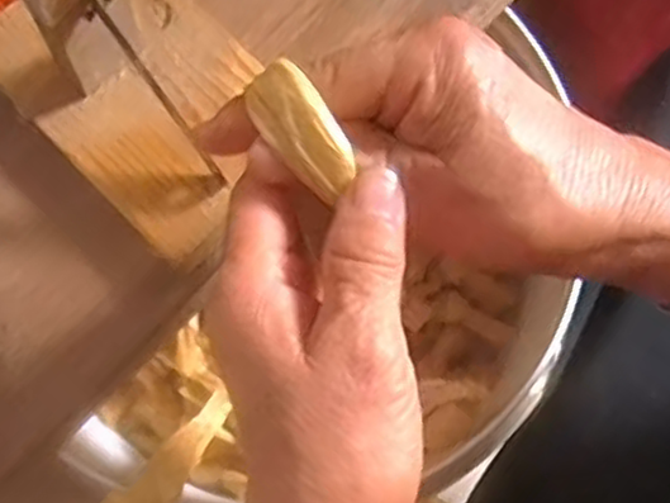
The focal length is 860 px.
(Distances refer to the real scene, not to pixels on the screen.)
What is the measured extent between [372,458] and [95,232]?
0.660 ft

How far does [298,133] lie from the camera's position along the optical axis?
0.252 meters

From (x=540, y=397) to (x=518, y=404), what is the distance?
0.011 m

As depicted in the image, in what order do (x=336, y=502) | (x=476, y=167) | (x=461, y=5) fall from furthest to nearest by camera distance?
(x=461, y=5) → (x=476, y=167) → (x=336, y=502)

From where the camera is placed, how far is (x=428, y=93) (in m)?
0.248

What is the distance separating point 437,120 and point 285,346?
78 mm

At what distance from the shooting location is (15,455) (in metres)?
0.353

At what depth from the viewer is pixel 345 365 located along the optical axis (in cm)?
22.9

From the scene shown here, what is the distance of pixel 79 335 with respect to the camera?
36.8 centimetres

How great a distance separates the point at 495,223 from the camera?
253mm

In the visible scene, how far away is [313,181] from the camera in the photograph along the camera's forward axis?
0.257 meters

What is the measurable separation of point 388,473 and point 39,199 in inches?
8.93

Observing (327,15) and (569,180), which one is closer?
(569,180)

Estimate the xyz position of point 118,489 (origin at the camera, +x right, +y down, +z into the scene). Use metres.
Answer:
(-0.093, 0.102, 0.364)

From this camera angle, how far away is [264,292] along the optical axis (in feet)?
0.808

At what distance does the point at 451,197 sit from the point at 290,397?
76 mm

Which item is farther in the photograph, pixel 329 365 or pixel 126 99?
pixel 126 99

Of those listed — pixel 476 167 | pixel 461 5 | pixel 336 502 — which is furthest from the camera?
pixel 461 5

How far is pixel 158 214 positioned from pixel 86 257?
41 millimetres

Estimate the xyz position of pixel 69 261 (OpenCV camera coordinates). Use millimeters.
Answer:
(-116, 4, 374)

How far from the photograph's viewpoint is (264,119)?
256 mm

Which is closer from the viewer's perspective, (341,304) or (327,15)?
(341,304)

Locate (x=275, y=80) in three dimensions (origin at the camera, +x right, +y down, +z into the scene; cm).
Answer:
(-1.8, -5.1, 25.6)
